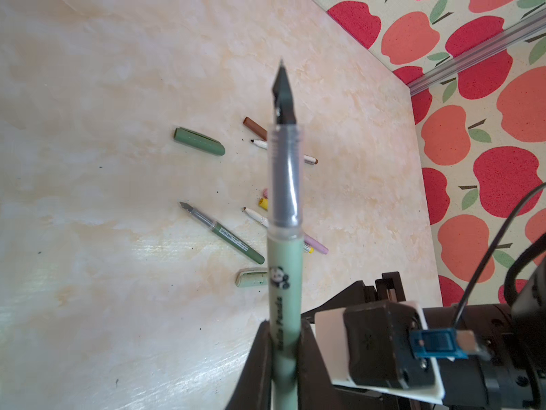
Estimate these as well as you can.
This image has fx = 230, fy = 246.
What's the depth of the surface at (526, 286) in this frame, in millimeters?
Around 121 millimeters.

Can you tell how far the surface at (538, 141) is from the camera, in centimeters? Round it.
I'd say 56 centimeters.

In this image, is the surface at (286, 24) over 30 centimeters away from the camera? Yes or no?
Yes

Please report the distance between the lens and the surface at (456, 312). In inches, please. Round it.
It's about 6 inches away.

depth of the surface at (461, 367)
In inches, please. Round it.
That's 6 inches.

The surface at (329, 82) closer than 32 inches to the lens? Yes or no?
Yes

